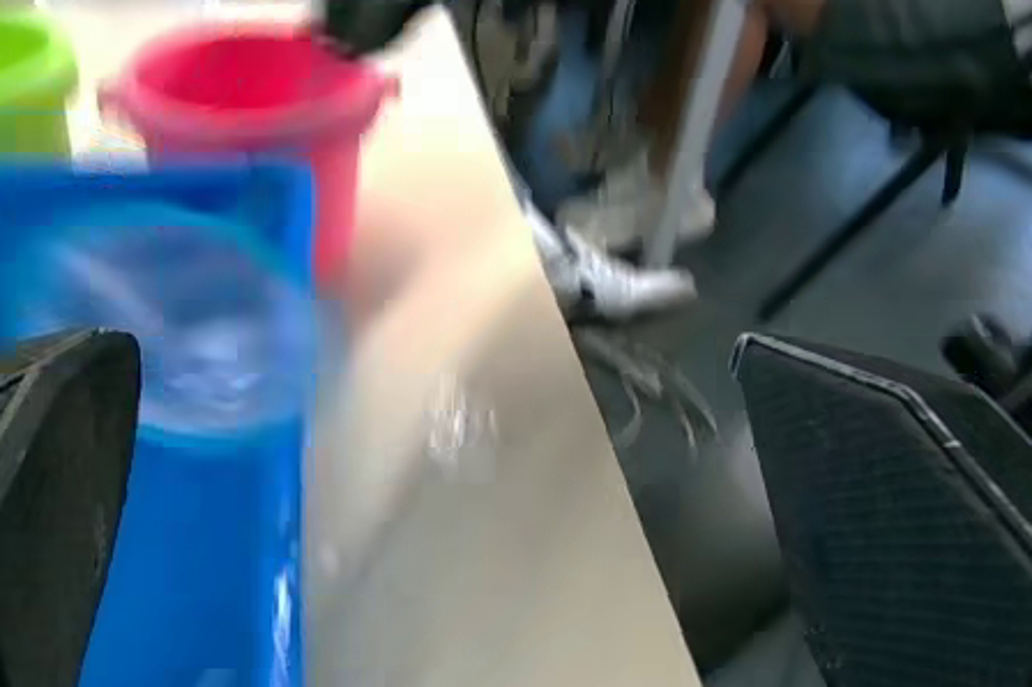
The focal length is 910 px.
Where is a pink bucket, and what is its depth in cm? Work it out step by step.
Position in the image: (196, 81)
Edges: (165, 38), (356, 178)
Size in pixels = sqrt((356 - 165)^2 + (178 - 38)^2) = 237 px
Actual size: about 11.4 cm
Depth = focal length * actual size / size in pixels = 910 * 11.4 / 237 = 43.8 cm
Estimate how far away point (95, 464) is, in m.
0.081
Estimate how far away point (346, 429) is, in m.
0.360
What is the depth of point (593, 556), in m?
0.316
